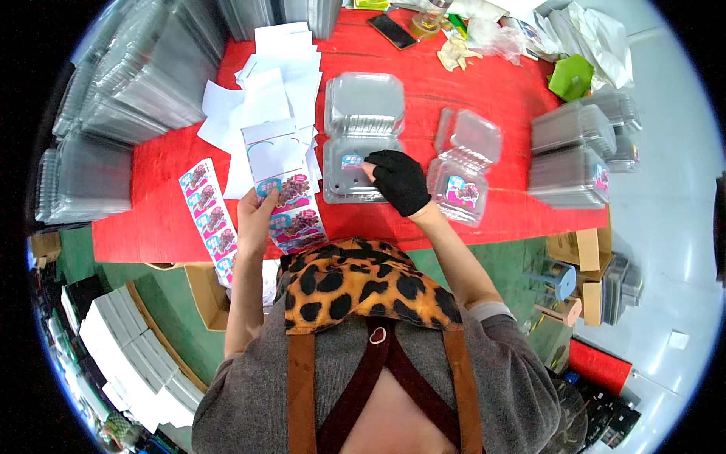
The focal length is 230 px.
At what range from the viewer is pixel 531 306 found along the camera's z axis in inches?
83.57

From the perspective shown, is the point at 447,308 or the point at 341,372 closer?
the point at 341,372

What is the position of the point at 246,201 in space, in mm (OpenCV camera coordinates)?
(-211, -46, 324)

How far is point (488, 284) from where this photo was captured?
1.296 feet

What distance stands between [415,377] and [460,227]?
52.5cm

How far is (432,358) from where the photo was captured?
187 mm

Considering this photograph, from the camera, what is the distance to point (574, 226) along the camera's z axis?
29.96 inches

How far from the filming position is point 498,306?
35.1 cm

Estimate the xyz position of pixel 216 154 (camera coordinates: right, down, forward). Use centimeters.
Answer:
(-42.4, -19.6, 47.2)

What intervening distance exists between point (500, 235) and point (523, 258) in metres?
1.718

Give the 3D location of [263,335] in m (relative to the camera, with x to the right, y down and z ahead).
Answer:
(-0.124, 0.113, 0.209)

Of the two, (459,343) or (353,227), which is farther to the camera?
(353,227)

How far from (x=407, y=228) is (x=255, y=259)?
37.8cm

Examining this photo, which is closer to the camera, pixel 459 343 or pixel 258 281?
pixel 459 343

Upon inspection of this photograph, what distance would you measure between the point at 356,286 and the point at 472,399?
0.172 metres

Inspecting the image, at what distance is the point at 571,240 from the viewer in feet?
5.540

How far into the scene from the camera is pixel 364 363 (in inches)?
6.94

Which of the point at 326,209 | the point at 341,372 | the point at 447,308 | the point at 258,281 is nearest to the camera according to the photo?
the point at 341,372

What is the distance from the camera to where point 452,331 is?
0.721 feet

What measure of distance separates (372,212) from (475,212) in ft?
0.897

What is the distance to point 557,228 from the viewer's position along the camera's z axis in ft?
2.418

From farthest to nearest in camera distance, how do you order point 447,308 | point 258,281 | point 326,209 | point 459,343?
point 326,209 → point 258,281 → point 447,308 → point 459,343

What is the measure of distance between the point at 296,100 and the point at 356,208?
32.2cm
